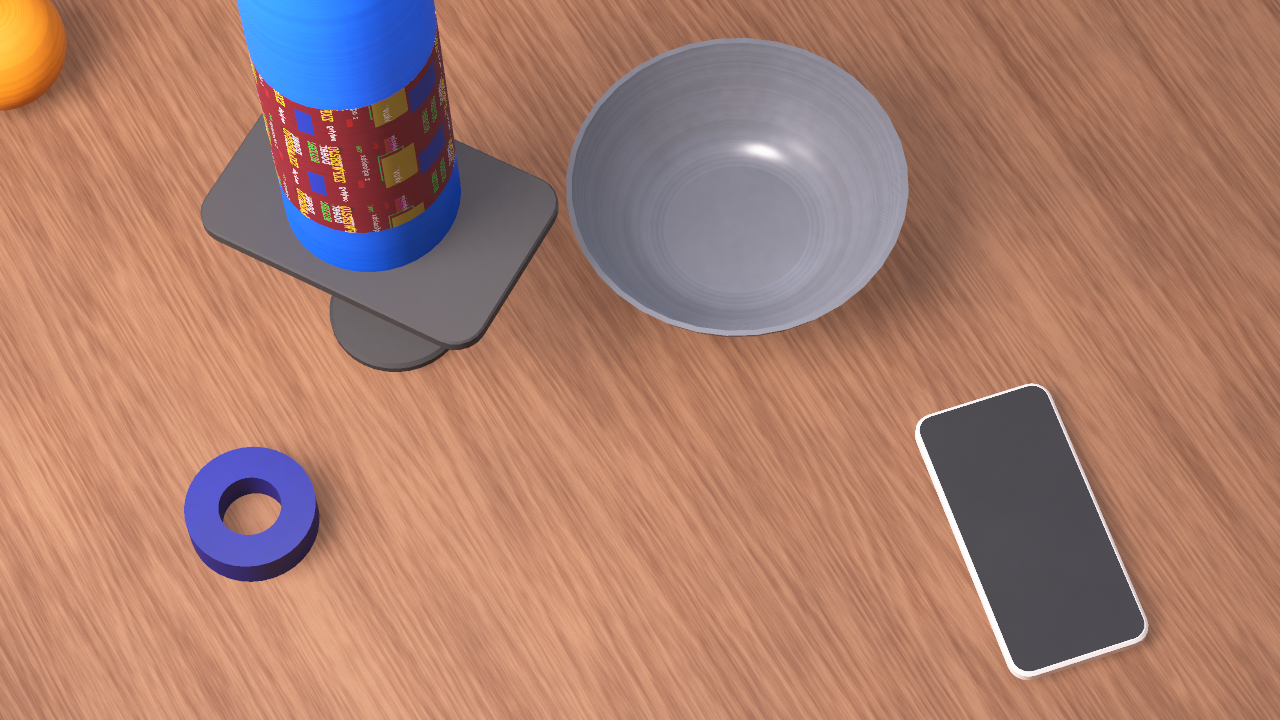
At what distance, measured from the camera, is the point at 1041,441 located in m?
1.901

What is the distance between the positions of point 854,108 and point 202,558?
1.353 feet

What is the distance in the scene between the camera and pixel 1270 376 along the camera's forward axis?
192.3cm

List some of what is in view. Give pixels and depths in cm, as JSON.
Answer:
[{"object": "bowl", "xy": [737, 187], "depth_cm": 197.8}]

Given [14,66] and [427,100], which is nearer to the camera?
[427,100]

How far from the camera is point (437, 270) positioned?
6.023 ft

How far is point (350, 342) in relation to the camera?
193.9cm

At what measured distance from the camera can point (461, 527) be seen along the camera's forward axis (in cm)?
189.8

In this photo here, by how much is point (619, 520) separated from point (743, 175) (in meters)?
0.209

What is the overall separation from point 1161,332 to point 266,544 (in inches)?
18.68

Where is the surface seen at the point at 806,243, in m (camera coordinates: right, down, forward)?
(0.088, -0.061, 1.962)

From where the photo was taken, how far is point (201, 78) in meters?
2.024

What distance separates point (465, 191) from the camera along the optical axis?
1.856 meters

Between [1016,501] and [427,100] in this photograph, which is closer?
[427,100]

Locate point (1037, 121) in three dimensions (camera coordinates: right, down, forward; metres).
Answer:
(0.213, -0.128, 1.996)

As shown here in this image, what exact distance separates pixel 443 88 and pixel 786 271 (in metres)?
0.274

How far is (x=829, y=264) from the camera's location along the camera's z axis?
194.9 cm
